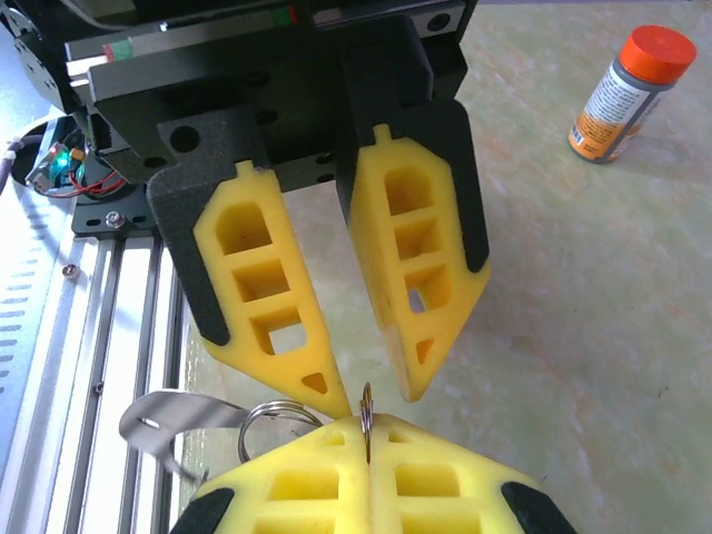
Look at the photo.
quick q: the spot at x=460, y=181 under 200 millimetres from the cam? Yes.
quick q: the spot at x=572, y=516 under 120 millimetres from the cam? No.
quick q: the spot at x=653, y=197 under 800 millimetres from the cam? Yes.
